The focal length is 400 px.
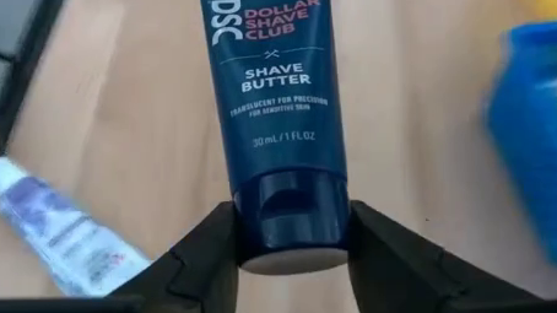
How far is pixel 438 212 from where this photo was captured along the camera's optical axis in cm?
20.6

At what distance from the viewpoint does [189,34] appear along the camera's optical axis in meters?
0.25

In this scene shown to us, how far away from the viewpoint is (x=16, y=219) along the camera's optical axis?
173mm

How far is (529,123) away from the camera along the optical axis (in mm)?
185

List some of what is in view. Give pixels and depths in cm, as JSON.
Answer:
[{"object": "dark blue shave butter tube", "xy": [271, 104], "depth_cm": 9.3}, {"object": "small white tube", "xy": [58, 232], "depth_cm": 17.4}]

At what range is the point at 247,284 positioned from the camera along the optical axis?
0.610 ft

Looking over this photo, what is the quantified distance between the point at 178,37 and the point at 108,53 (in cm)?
4.5

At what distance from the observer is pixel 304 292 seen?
0.19 metres

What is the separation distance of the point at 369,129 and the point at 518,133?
7.0 cm

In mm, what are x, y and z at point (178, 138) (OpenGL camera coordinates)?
(-56, 10, -217)

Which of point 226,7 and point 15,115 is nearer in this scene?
point 226,7

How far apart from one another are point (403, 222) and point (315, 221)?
0.13 m

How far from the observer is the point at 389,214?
0.671ft

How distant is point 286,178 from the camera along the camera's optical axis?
0.09 meters

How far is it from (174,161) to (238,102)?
0.13m

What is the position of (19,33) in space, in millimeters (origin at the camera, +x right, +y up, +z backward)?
(-168, 79, -242)

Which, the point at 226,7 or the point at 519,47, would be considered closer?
the point at 226,7

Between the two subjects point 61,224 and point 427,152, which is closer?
point 61,224
